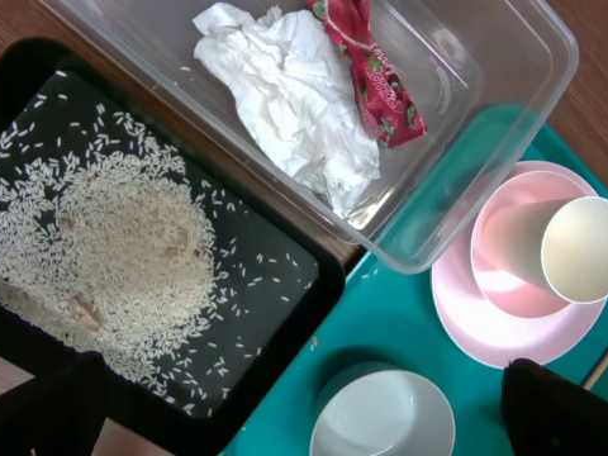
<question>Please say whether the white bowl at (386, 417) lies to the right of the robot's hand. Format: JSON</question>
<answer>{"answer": true}</answer>
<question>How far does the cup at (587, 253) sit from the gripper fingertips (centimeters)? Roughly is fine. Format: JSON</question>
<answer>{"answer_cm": 29}</answer>
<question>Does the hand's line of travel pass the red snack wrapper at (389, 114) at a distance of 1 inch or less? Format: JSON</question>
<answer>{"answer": false}</answer>
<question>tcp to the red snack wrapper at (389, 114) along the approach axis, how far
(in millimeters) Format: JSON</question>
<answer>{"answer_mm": 223}</answer>
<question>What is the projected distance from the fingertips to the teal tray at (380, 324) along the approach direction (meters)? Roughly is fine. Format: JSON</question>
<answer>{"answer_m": 0.22}</answer>
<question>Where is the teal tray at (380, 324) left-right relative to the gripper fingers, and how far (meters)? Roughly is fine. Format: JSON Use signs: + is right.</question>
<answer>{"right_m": 0.06}</answer>
